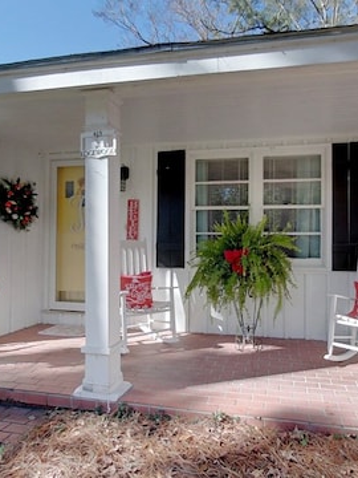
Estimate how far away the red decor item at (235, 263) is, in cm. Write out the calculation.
Opposite edges: (240, 248), (240, 275)
Real size ~ 24.2 cm
Apparent size = 275 - 248 = 27 px
Focal length ~ 360 px
Depth = focal length * real size / apparent size = 360 * 24.2 / 27 = 322.7 cm
